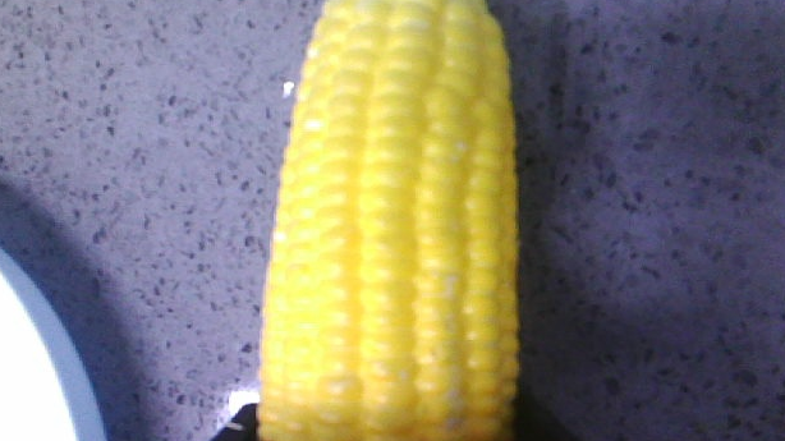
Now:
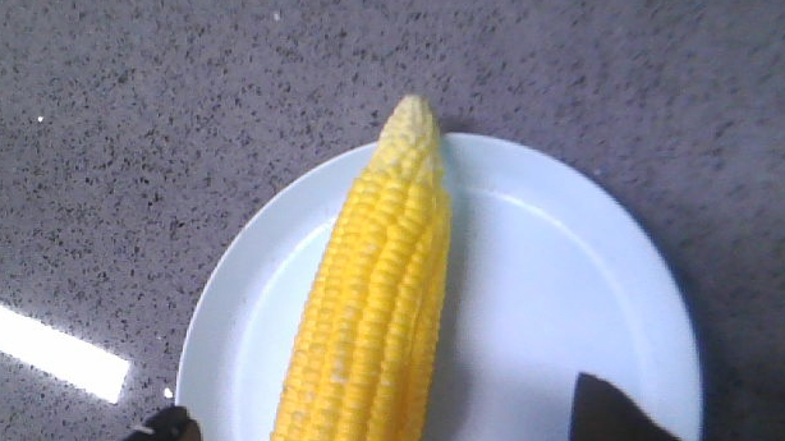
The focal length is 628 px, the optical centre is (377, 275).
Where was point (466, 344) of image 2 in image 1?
out of view
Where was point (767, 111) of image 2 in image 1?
[146, 45]
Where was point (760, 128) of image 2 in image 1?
[142, 69]
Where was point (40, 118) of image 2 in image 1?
out of view
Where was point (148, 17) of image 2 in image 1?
out of view
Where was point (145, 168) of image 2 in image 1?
out of view
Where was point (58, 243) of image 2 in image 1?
out of view
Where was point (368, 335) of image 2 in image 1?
out of view
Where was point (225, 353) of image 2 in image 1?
out of view
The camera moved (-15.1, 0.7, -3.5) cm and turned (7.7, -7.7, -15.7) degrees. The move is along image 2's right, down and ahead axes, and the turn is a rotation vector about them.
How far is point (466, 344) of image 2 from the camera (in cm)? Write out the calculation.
Same point in image 1: out of view, so can't triangulate
Estimated depth ≈ 22.5 cm
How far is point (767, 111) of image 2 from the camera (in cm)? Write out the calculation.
Same point in image 1: (146, 45)
Lens distortion: small
Corrected for the turn = (146, 45) rotated by (-7.7, 7.7, 15.7) degrees = (298, 103)
Parallax in x = 298 − 767 = -469 px
Pixels from centre = 298 − 377 = -79 px
Depth = (focal length × move right − pixels from centre × move ahead) / parallax = (628 × (-15.1) − (-79) × (-3.5)) / (-469) = (-9482.8 − 276.5) / (-469) = -9759.3 / (-469) = 20.8 cm
